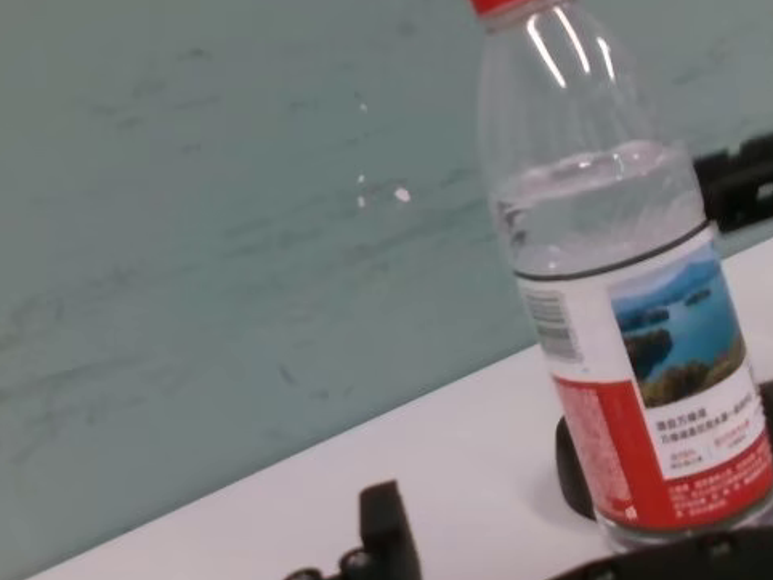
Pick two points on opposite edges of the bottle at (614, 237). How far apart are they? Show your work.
True size ≈ 6.0 cm
Edges: (514, 271), (703, 208)
Size in the image = sqrt((703 - 514)^2 + (271 - 208)^2) = 199 px
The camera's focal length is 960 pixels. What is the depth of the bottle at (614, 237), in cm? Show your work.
Depth = focal length * true size / size in the image = 960 * 6.0 / 199 = 28.9 cm
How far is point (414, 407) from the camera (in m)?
0.591
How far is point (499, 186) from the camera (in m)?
0.306
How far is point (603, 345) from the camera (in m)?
0.296
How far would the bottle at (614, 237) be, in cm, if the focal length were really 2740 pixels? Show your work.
Depth = focal length * true size / size in the image = 2740 * 6.0 / 199 = 82.6 cm
